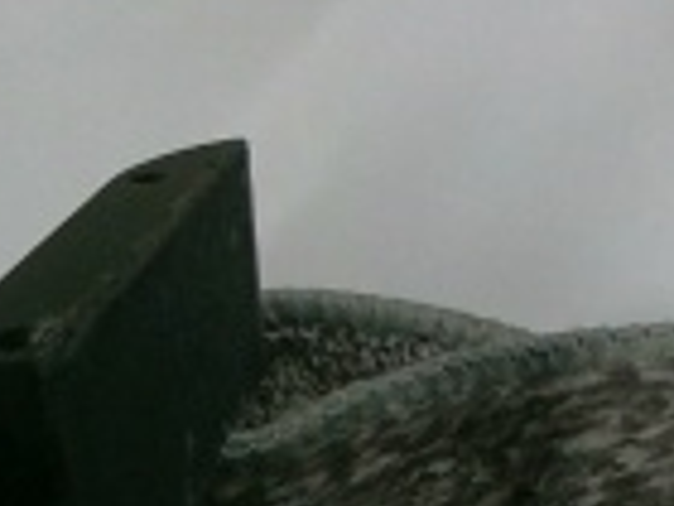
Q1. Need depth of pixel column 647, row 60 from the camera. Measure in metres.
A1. 0.201 m

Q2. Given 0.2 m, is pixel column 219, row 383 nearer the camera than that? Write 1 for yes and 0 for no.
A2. 1

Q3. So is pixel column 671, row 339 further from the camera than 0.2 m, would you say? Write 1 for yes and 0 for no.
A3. 0

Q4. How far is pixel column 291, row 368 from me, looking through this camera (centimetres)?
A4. 16.7 cm

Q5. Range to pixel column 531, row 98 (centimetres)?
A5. 20.1 cm

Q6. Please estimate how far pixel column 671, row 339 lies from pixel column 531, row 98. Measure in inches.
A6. 3.1 in

